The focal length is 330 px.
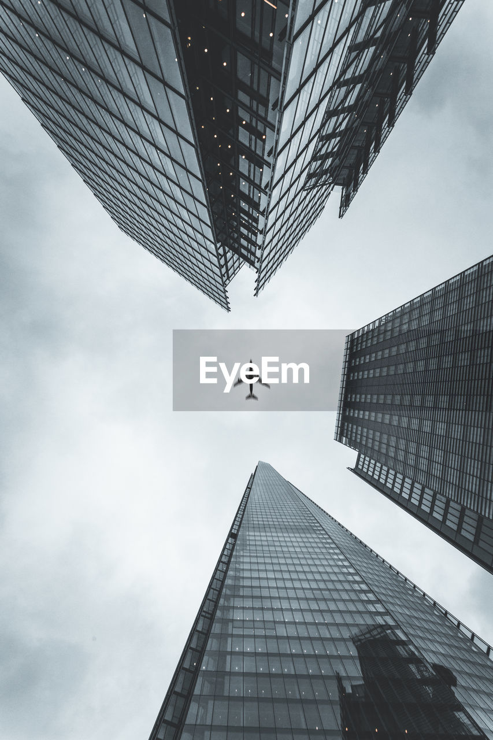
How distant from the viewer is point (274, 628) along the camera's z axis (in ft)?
107

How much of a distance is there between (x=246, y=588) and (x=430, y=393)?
4461 centimetres

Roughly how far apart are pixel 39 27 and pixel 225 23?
1151 centimetres

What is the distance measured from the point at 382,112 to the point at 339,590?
199ft

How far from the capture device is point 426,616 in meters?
50.5

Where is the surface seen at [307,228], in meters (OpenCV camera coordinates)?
(10.60, -24.56, 57.25)

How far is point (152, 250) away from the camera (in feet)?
205

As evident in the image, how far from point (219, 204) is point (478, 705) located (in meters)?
46.7

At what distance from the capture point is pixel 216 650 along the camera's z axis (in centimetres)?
2861

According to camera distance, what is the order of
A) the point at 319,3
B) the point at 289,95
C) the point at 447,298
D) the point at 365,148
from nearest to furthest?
1. the point at 319,3
2. the point at 289,95
3. the point at 365,148
4. the point at 447,298

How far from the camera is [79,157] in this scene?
1526 inches

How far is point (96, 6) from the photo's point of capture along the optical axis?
1316 cm

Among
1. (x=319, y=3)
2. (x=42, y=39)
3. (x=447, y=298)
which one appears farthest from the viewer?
(x=447, y=298)

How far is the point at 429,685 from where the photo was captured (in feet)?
88.7

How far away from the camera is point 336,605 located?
124 ft

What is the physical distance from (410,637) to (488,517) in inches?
697

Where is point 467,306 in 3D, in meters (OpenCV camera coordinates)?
(36.20, -10.35, 54.09)

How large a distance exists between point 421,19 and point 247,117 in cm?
2815

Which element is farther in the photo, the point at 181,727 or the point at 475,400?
the point at 475,400

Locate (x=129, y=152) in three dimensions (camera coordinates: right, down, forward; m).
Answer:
(-8.98, -16.62, 25.33)

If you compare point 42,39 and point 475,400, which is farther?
point 475,400

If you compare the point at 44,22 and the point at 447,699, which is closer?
the point at 44,22

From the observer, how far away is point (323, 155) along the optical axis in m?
30.8
